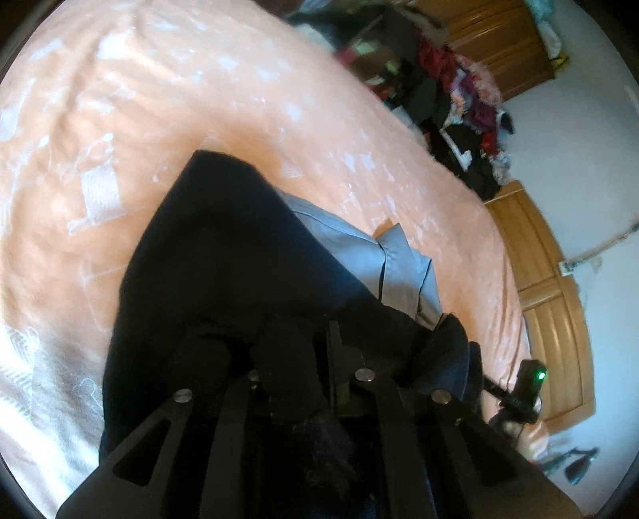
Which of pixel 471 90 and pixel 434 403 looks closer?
pixel 434 403

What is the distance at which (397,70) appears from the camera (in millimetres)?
1084

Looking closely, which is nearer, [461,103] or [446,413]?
[446,413]

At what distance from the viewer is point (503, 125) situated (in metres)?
1.236

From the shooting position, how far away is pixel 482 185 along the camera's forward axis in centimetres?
125.6

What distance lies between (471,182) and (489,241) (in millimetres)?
558

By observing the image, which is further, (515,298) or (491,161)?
(491,161)

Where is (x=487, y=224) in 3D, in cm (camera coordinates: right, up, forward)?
(85.9, 20.4, 100.7)

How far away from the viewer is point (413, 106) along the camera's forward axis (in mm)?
1138

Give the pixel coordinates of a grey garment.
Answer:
(382, 258)

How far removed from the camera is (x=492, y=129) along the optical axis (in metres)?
1.204

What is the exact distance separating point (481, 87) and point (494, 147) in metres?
0.441

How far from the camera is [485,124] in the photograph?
1.185m

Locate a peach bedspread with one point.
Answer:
(240,80)

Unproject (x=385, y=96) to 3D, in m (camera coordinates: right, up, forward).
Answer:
(0.433, 1.049, 1.221)

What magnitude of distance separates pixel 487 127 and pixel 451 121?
1.056 ft

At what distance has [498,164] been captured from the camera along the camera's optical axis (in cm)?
123.7

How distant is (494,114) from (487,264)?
128.7 centimetres

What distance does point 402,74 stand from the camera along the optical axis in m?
1.090
